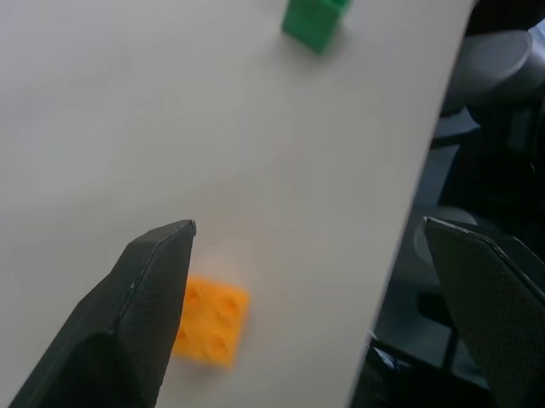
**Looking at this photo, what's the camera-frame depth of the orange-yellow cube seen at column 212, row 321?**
5.0 inches

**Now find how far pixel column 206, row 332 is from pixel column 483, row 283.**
3.7 inches

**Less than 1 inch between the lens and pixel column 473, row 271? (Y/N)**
N

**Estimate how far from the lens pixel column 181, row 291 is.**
3.5 inches

